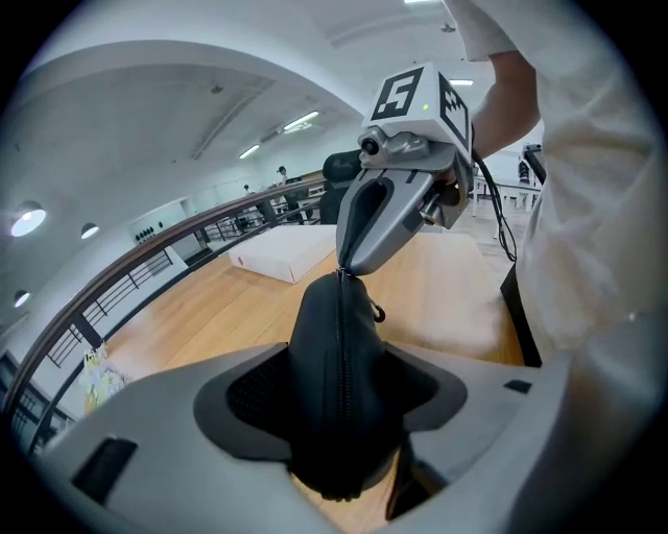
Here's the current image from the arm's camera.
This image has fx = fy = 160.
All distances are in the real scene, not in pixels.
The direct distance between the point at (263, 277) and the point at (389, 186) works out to 37.8 cm.
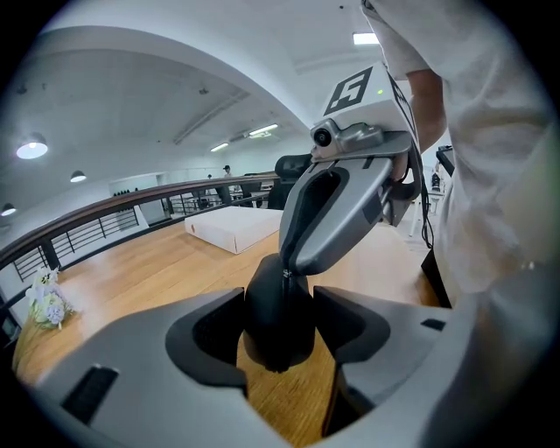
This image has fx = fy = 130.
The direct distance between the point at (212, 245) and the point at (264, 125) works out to 506.8 cm.
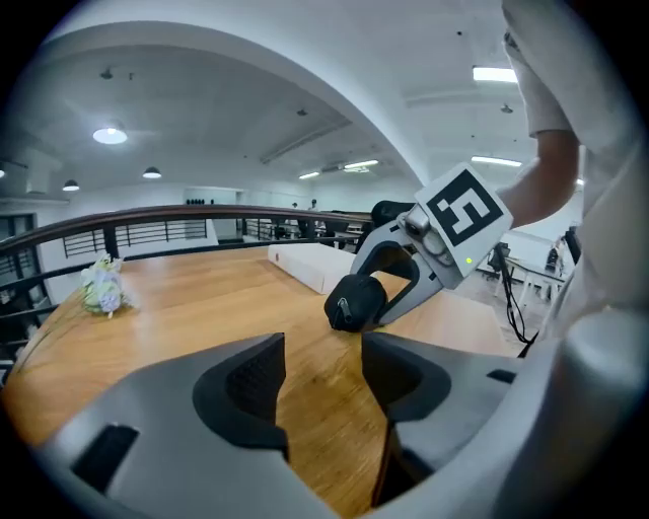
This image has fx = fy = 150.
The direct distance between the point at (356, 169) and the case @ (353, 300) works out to 543.5 cm.
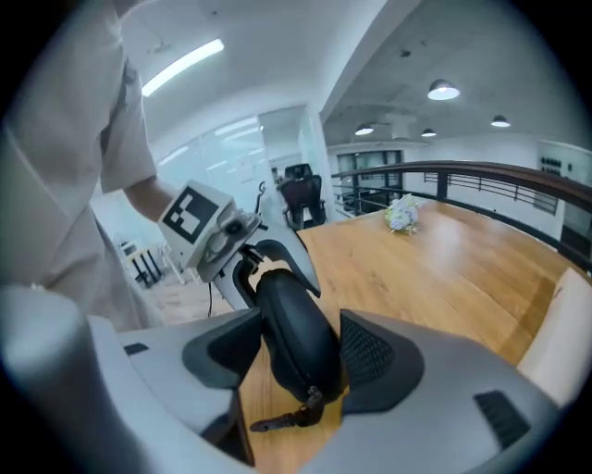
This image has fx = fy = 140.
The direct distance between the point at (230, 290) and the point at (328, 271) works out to 23.1 cm.
